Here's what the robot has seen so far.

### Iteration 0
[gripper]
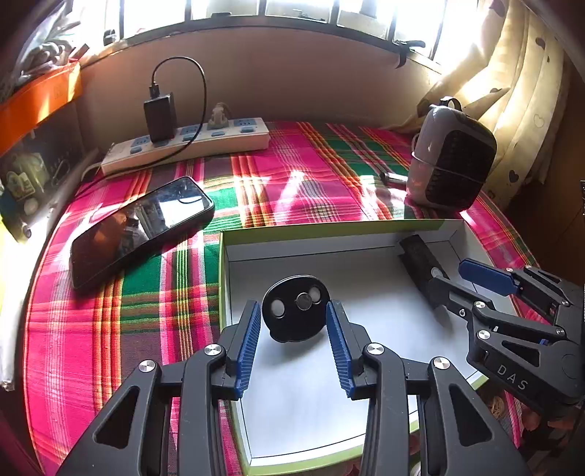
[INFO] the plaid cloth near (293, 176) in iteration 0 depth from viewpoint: 10.1 in

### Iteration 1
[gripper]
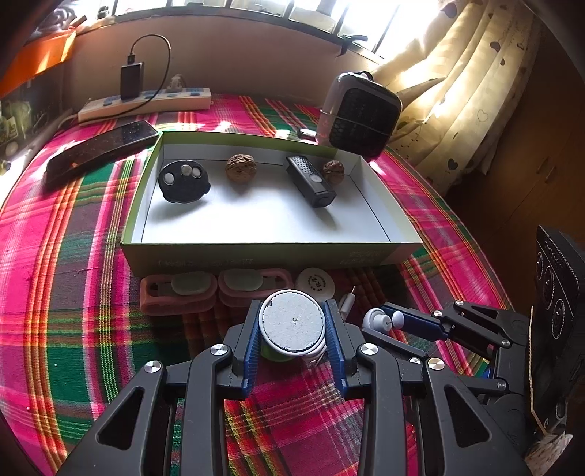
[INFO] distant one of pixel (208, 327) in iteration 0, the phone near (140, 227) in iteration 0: the phone near (140, 227) in iteration 0

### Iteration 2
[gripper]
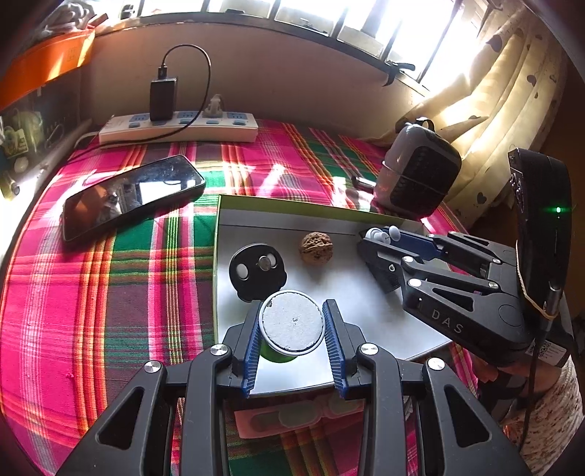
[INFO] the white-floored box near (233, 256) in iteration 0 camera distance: 6.6 in
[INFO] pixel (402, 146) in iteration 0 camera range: 15.2 in

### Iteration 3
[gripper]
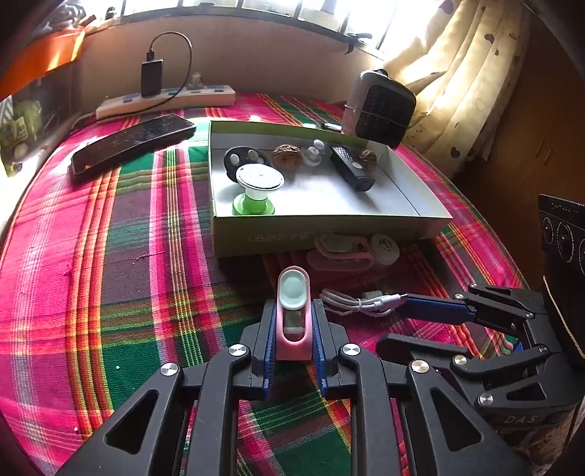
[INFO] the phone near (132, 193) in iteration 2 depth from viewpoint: 6.9 in
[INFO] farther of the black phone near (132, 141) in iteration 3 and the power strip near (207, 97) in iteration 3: the power strip
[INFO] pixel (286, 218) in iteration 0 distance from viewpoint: 8.3 in
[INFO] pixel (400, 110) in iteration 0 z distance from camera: 16.6 in
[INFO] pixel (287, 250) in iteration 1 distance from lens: 5.5 in
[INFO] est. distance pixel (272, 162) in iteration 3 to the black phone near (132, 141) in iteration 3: 6.6 in
